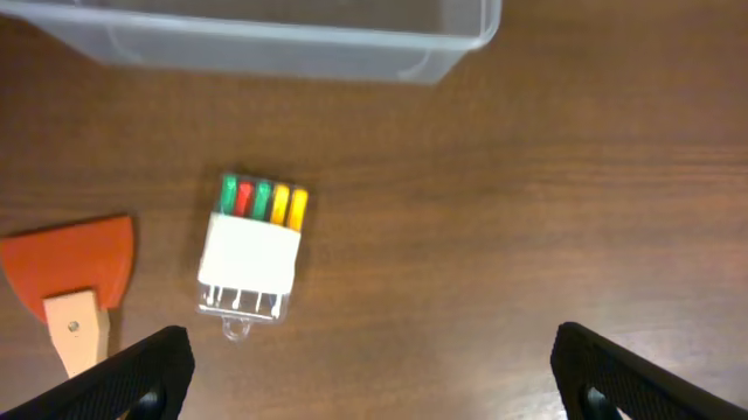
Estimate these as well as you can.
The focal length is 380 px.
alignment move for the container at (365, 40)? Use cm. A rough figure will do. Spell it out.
Left one centimetre and up six centimetres.
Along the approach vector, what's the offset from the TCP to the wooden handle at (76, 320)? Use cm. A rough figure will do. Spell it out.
Fifteen centimetres.
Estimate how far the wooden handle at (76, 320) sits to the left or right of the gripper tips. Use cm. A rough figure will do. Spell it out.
Left twenty-three centimetres.
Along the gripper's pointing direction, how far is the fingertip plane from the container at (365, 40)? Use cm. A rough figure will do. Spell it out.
Nineteen centimetres.
